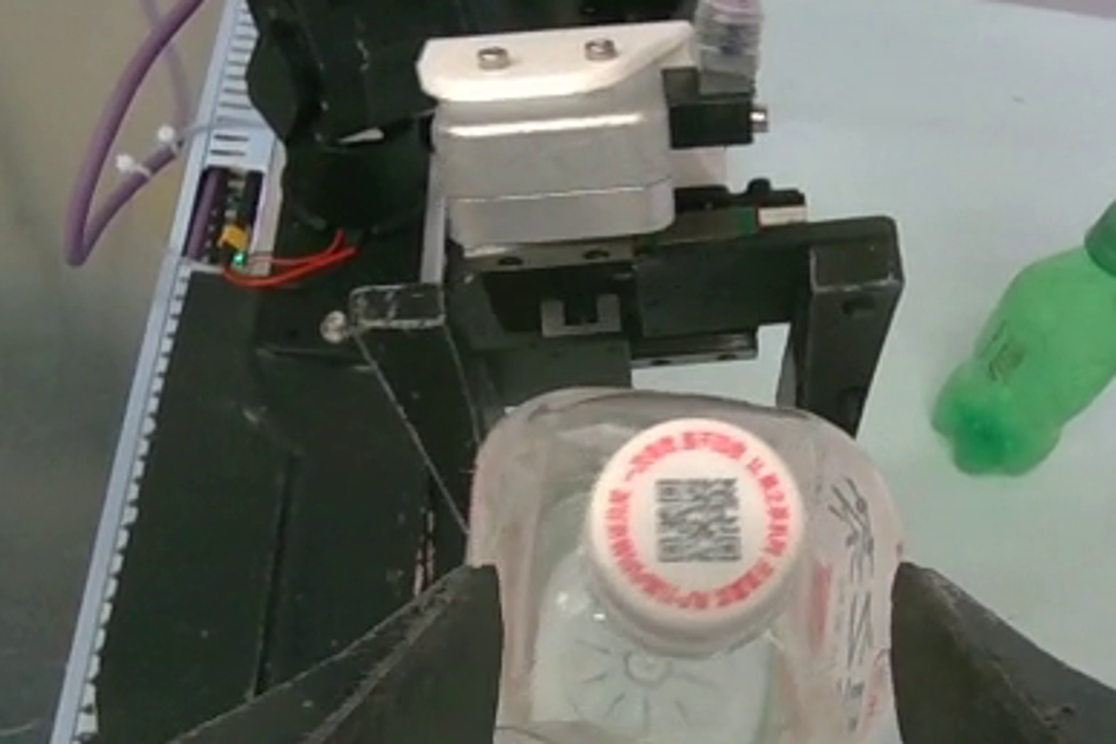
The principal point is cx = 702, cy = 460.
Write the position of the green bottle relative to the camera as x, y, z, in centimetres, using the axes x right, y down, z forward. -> (15.3, -5.4, 47.3)
